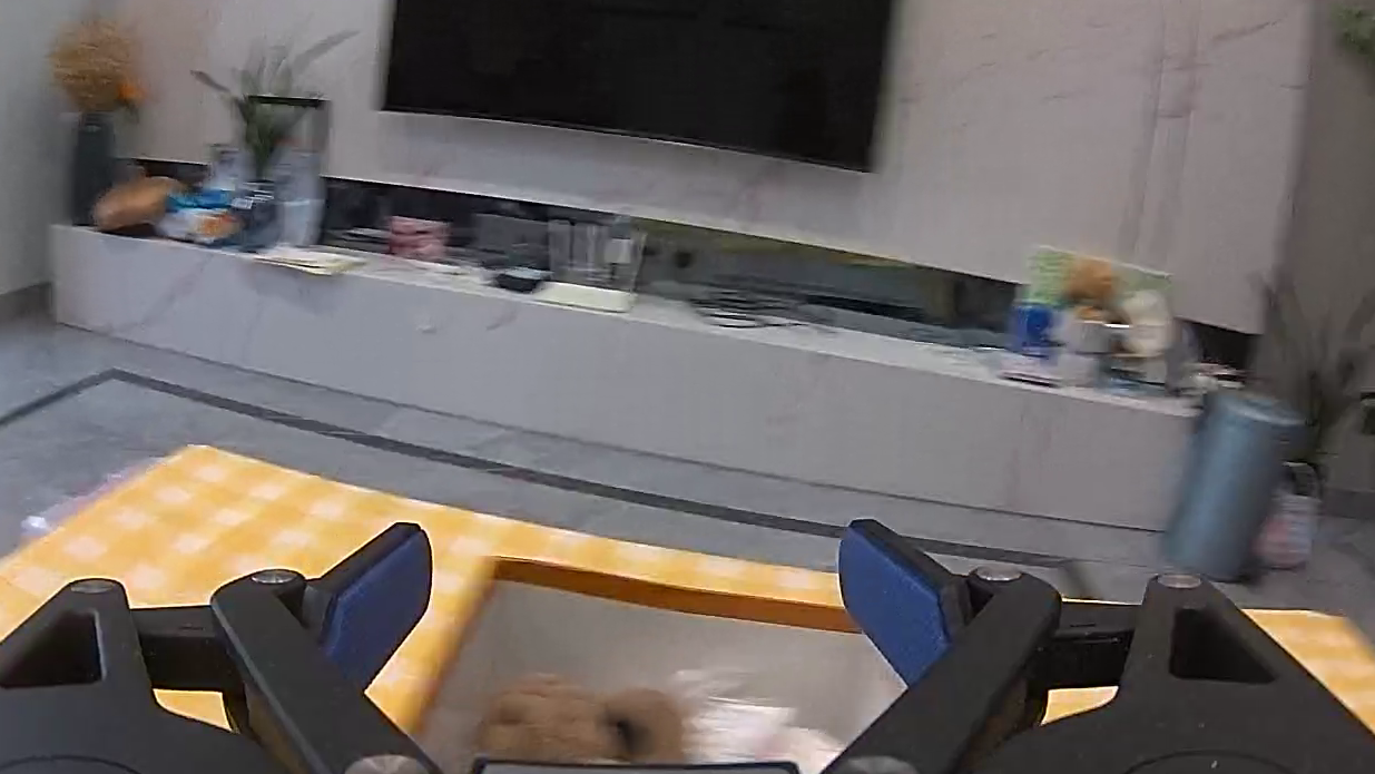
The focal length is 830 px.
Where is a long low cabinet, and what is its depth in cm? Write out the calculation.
Position in the image: (743, 363)
Opposite edges: (600, 444), (622, 315)
Span in pixels = sqrt((622 - 600)^2 + (444 - 315)^2) = 131 px
Actual span ≈ 29.1 cm
Distance = focal length * actual span / span in pixels = 830 * 29.1 / 131 = 184.4 cm
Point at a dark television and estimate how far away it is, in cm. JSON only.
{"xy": [642, 18], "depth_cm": 171.2}
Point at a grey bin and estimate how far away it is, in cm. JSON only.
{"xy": [1227, 486], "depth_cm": 142.6}
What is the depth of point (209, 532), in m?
0.55
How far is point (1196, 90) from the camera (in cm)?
161.8
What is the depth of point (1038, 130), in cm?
172.4
